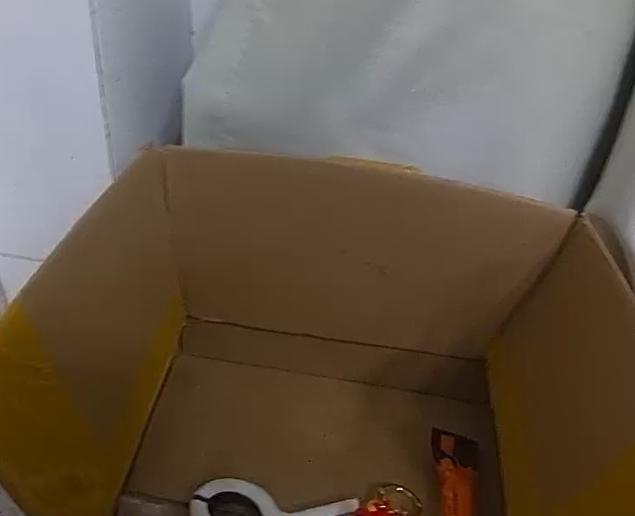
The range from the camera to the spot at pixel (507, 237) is 290 mm.
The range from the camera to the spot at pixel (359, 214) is 295 mm.
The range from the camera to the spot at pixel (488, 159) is 288 mm.
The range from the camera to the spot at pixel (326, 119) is 275 mm.
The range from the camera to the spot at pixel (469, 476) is 290 mm.
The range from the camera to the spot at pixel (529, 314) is 303 mm.
